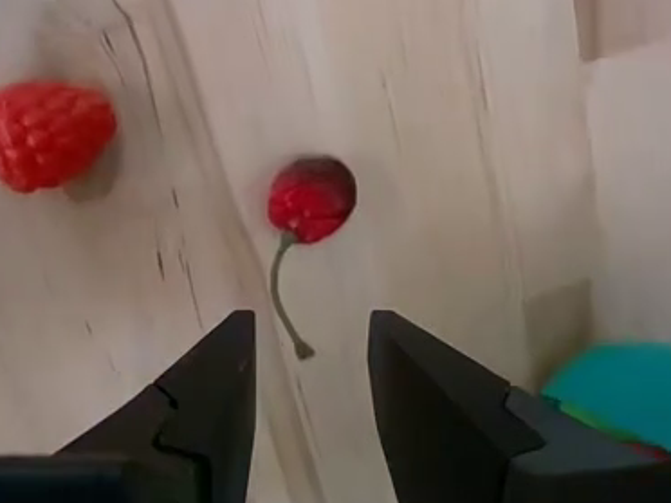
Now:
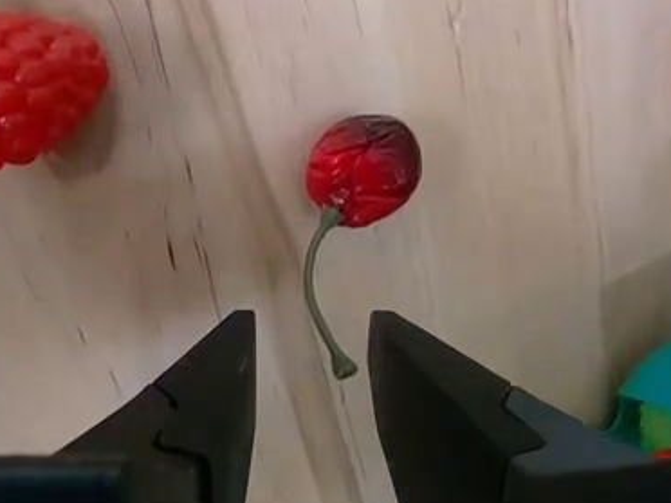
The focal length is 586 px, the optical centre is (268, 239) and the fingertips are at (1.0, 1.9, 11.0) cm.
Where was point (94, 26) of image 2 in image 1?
[106, 89]
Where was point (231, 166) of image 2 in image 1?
[208, 195]
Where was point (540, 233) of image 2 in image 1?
[465, 252]
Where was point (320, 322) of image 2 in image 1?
[281, 320]
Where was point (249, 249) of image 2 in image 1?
[222, 259]
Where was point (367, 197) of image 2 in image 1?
[314, 221]
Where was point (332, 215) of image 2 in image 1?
[289, 236]
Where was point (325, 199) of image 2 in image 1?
[283, 223]
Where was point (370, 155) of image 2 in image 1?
[315, 187]
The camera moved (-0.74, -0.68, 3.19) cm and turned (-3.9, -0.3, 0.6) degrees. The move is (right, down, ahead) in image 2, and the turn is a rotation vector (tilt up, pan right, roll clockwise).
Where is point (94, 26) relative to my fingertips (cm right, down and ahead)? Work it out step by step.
In image 1: (106, 89)
Lens distortion: small
With the camera's turn undone = (106, 89) rotated by (3.9, 0.3, -0.6) degrees = (104, 48)
Parallax in y = 48 - 26 = 22 px
Pixels from centre = 48 - 239 = -191 px
Depth = (focal length * move down - pixels from centre * move ahead) / parallax = (586 * (-0.68) - (-191) * 3.19) / 22 = (-398.48 - (-609.29)) / 22 = 210.81 / 22 = 9.6 cm
Right of the camera = (x - centre x) * depth / focal length = (94 - 268) * 9.6 / 586 = -2.9 cm
Down from the camera = (y - centre y) * depth / focal length = (26 - 239) * 9.6 / 586 = -3.5 cm
From the fingertips = (right, down, depth) - fingertips = (-2.9, -3.5, 9.6) - (1.0, 1.9, 11.0) = (-3.9, -5.4, -1.4) cm
If I closed now, would that point be between the fingertips? no
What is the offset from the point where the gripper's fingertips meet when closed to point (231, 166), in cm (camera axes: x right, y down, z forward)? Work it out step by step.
In image 1: (208, 195)
Lens distortion: small
With the camera's turn undone = (208, 195) rotated by (3.9, 0.3, -0.6) degrees = (210, 155)
Parallax in x = 210 - 231 = -21 px
Pixels from centre = 210 - 268 = -58 px
Depth = (focal length * move right - pixels from centre * move ahead) / parallax = (586 * (-0.74) - (-58) * 3.19) / (-21) = (-433.64 - (-185.02)) / (-21) = -248.62 / (-21) = 11.8 cm
Right of the camera = (x - centre x) * depth / focal length = (231 - 268) * 11.8 / 586 = -0.7 cm
Down from the camera = (y - centre y) * depth / focal length = (166 - 239) * 11.8 / 586 = -1.5 cm
From the fingertips = (right, down, depth) - fingertips = (-0.7, -1.5, 11.8) - (1.0, 1.9, 11.0) = (-1.7, -3.4, 0.8) cm
If I closed now, would that point be between the fingertips? no
